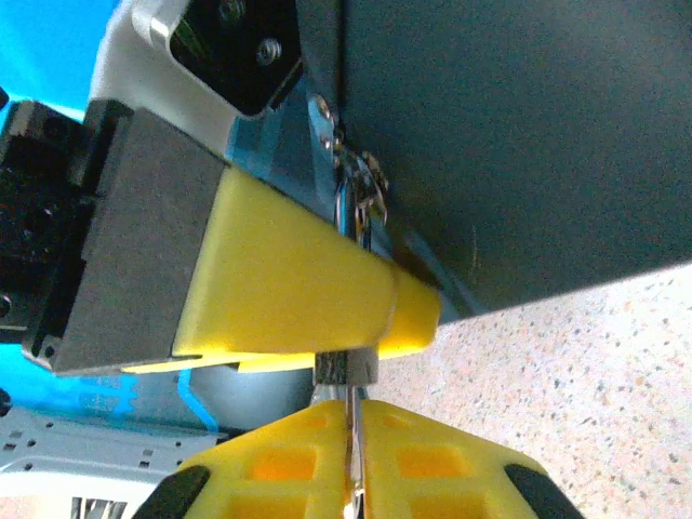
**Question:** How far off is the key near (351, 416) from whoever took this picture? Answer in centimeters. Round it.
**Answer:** ~8 cm

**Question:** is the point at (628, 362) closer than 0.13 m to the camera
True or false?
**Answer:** False

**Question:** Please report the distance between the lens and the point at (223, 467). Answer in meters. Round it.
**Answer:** ~0.06 m

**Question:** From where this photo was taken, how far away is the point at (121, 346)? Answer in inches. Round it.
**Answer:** ~3 in

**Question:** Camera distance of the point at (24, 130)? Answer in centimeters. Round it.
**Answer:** ~9 cm

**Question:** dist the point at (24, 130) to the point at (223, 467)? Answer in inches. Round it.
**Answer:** ~3 in

